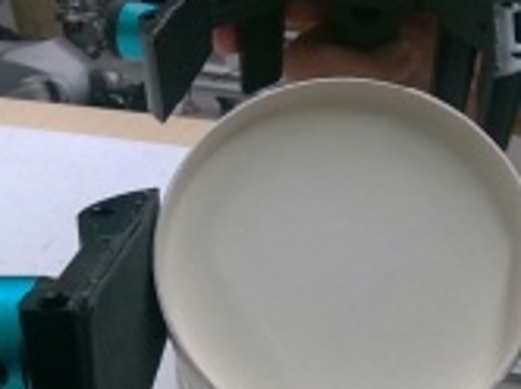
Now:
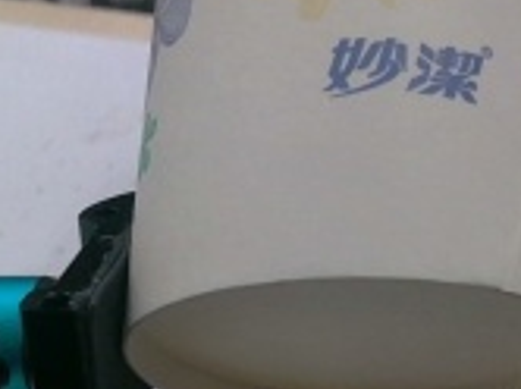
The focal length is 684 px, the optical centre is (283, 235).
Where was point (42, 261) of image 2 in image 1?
hidden
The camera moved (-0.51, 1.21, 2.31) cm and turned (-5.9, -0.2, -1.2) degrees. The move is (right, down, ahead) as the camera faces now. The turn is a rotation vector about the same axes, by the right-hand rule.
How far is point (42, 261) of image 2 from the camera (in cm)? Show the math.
Match in image 1: hidden, so can't triangulate
Depth ~ 31.4 cm
